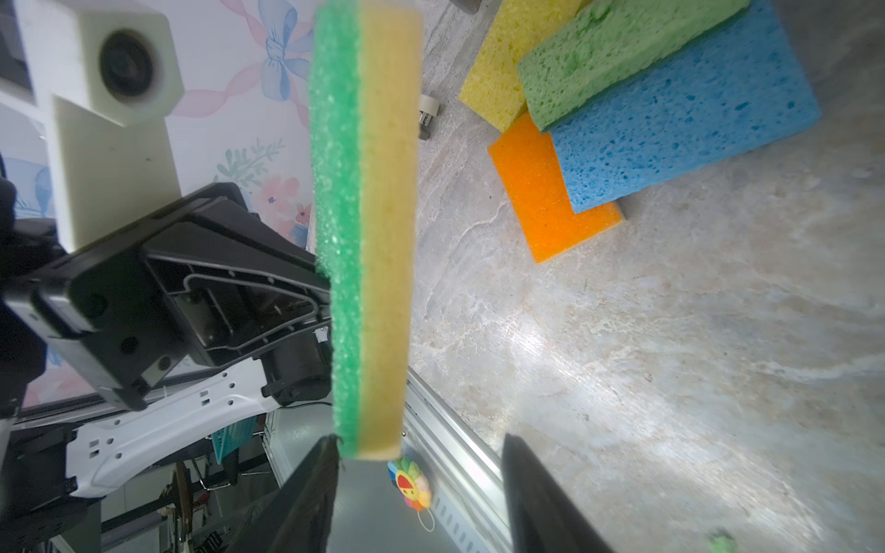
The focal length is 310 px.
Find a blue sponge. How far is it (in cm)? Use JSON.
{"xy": [726, 97], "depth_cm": 18.1}
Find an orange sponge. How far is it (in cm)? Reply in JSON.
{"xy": [523, 154], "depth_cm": 27.3}
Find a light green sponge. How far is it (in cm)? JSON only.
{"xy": [619, 35], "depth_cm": 20.1}
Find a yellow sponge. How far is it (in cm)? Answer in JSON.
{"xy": [527, 21], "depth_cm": 26.8}
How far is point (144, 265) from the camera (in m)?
0.12
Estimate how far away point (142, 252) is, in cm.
11.8
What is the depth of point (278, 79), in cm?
54.0
